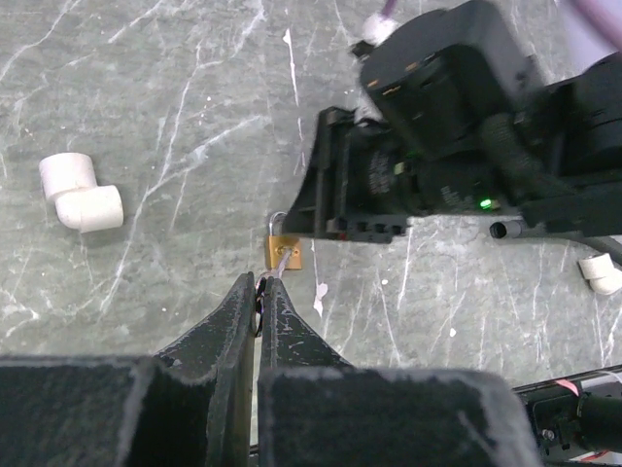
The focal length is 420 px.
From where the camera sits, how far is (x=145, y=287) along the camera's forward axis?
337mm

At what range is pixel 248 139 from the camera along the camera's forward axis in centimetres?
42.1

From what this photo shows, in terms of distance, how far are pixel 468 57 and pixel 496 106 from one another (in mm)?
28

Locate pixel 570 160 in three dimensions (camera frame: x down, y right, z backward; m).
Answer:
(-0.034, 0.119, -0.201)

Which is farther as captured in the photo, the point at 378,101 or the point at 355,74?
the point at 355,74

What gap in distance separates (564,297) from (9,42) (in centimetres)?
71.3

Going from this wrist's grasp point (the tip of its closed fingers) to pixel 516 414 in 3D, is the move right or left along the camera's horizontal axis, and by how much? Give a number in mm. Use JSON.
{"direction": "right", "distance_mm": 33}

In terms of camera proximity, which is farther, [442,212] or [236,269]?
[236,269]

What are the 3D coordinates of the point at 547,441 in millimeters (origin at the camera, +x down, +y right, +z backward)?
(243, 276, -506)

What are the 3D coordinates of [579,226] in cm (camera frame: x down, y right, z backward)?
(-0.3, 12.8, -20.9)

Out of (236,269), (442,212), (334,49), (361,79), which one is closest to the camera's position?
(361,79)

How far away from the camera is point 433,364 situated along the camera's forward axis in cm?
46.5

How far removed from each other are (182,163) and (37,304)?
0.166 m

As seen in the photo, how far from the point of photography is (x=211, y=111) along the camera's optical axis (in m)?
0.408

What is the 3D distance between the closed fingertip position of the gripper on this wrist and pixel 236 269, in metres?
0.238

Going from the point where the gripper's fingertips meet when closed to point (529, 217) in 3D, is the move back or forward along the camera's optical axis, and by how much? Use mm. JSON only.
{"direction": "forward", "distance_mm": 73}

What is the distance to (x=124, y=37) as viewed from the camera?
1.253 feet

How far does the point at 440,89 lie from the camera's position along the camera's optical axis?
200 mm

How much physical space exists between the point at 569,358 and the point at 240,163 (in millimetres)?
506

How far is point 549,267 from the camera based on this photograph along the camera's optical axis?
0.611 m

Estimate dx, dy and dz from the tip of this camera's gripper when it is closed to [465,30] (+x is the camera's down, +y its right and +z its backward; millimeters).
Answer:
(-105, 82, -35)

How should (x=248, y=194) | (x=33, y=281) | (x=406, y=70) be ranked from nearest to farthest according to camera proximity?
(x=406, y=70) → (x=33, y=281) → (x=248, y=194)

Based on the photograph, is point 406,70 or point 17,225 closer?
point 406,70

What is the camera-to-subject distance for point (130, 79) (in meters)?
0.374

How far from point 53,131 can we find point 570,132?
0.359 meters

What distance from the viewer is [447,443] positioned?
3.1 centimetres

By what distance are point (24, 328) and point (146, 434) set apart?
0.326 meters
